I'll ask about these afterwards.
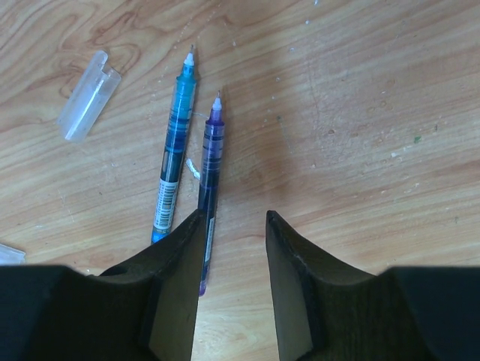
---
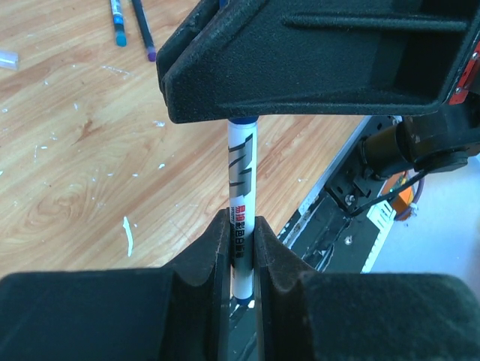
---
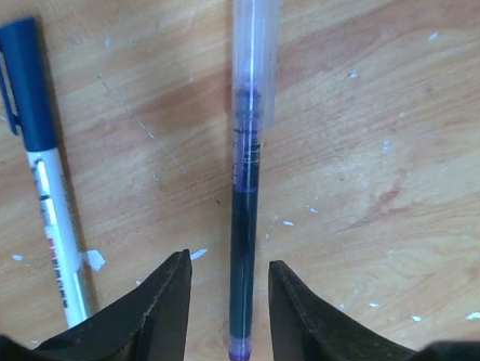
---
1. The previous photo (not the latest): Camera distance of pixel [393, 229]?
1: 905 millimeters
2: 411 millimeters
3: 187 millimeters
2
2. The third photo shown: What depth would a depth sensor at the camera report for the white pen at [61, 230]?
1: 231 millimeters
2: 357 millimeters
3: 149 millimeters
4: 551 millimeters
3
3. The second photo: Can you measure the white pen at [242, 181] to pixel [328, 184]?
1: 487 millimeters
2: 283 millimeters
2
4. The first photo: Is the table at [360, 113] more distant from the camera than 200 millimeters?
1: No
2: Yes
1
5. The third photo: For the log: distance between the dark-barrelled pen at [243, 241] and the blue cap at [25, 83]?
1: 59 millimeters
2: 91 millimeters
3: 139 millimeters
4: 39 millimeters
2
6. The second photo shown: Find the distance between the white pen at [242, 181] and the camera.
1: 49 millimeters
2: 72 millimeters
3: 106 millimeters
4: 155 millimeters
3
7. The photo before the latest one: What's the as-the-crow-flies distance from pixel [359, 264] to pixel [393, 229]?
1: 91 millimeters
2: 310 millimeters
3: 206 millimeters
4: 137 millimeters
1
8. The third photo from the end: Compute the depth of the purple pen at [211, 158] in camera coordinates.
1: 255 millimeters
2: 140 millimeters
2
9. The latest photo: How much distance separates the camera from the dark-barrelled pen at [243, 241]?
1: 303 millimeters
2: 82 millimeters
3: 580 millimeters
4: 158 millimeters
4
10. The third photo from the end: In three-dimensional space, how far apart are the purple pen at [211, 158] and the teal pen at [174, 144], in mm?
19 millimeters
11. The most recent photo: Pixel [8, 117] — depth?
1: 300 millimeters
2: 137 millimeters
2
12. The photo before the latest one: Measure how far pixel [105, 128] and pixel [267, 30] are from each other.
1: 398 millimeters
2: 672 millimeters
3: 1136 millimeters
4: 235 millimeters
4
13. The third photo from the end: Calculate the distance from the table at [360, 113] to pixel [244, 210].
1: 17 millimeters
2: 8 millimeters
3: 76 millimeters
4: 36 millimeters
3
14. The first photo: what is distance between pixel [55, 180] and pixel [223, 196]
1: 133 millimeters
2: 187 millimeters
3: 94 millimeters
3
